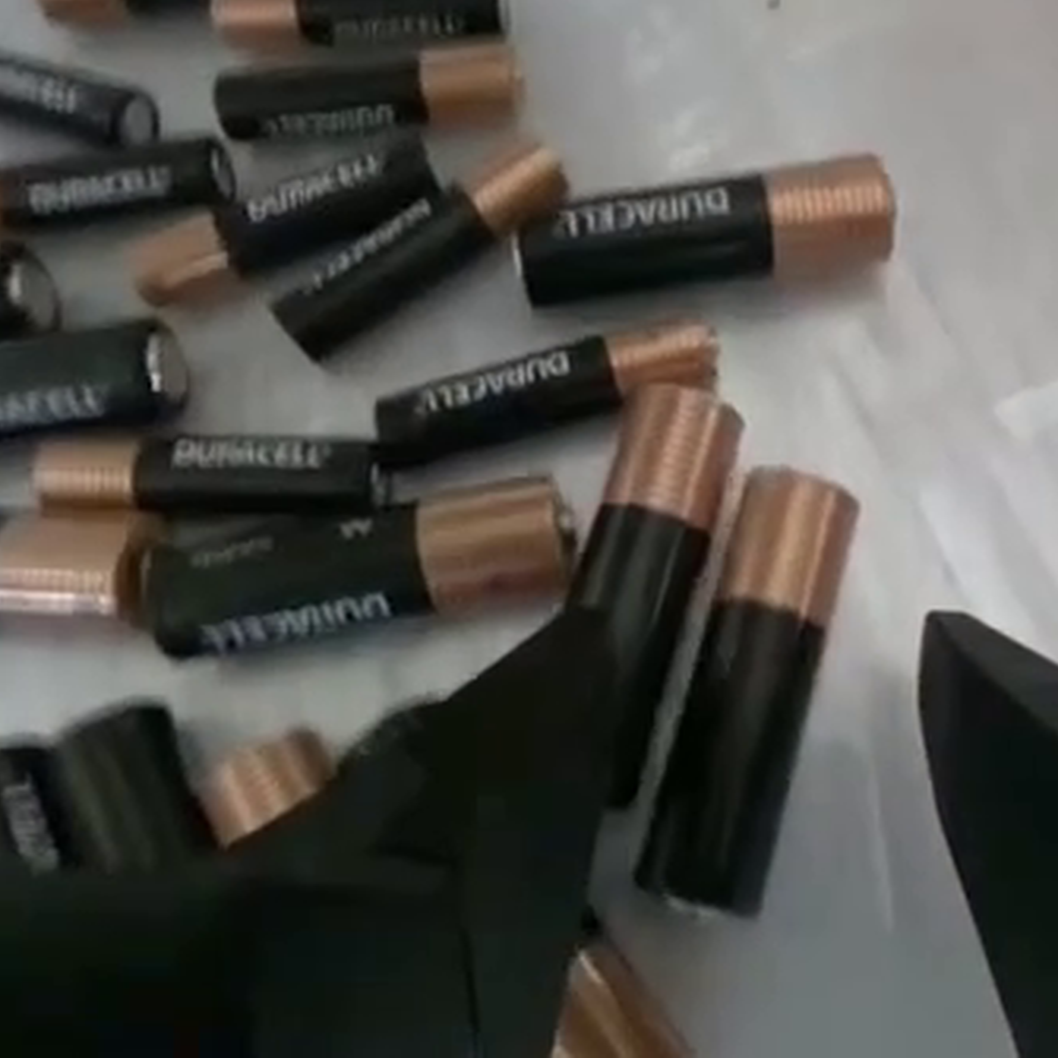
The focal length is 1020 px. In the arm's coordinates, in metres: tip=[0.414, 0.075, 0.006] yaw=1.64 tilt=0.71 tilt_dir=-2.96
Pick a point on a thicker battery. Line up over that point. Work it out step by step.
Thicker battery: pixel (743, 696)
Where the gripper would land: (773, 660)
Offset right in the image ≈ -0.003 m
Offset up in the image ≈ -0.004 m
Image right, in the arm's axes = (cos(yaw), sin(yaw)) = (cos(1.64), sin(1.64)) = (-0.069, 0.998)
Image up, in the arm's axes = (-sin(yaw), cos(yaw)) = (-0.998, -0.069)
Move = offset right × image right + offset up × image up = -0.003 × (-0.069, 0.998) + (-0.004) × (-0.998, -0.069) = (0.004, -0.003) m
Target = tip + move = (0.414, 0.075) + (0.004, -0.003) = (0.418, 0.072) m
Length of the move = √(0.004² + (-0.003)²) = 0.005 m
Lined up already (within 0.02 m)? 0.005 < 0.02, so yes
